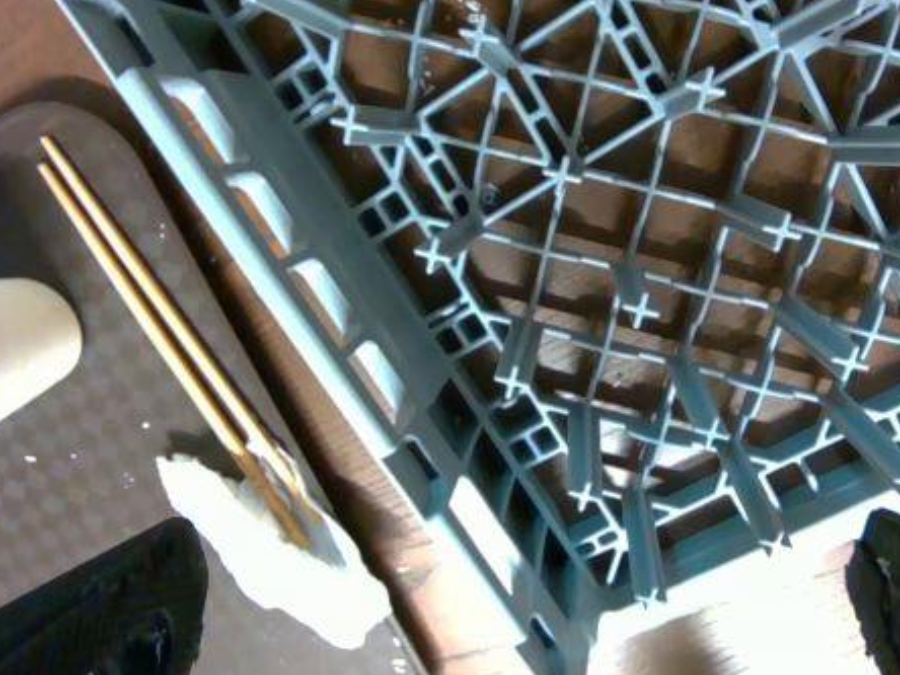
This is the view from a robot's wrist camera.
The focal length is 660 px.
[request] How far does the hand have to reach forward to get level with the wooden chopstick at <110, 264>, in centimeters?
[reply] 24.5 centimeters
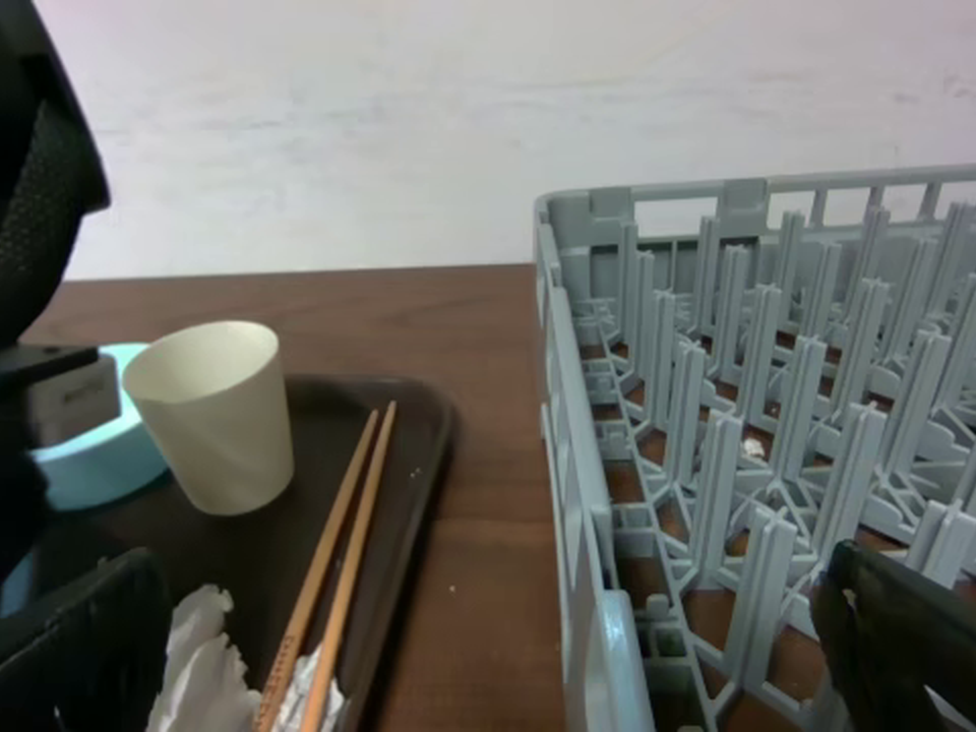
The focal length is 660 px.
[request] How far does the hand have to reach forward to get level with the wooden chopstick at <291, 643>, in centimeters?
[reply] 12.7 centimeters
